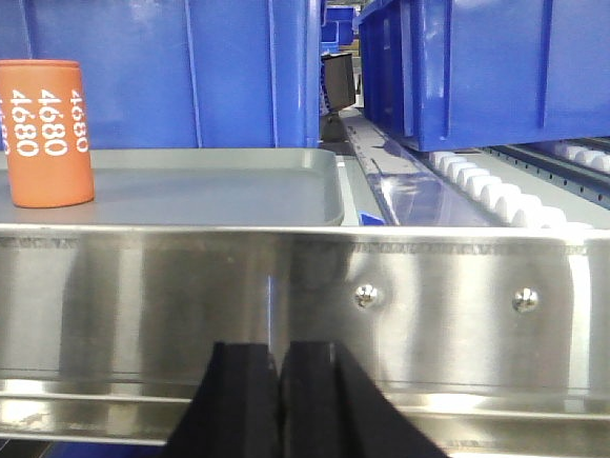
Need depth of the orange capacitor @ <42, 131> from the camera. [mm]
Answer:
roughly 288 mm
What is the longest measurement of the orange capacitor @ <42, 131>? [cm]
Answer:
roughly 8.2 cm
